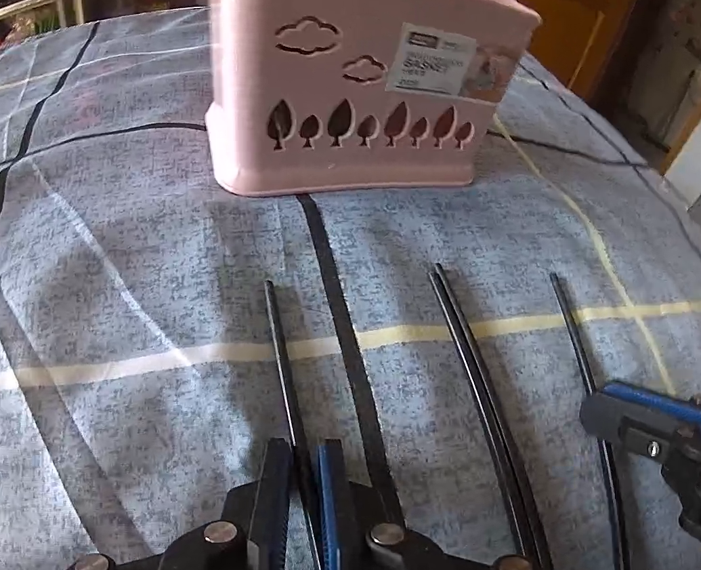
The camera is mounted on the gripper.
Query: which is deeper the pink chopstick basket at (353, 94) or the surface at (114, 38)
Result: The surface at (114, 38)
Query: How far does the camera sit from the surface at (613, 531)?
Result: About 4.8 inches
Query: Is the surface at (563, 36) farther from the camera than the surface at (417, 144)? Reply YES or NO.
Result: YES
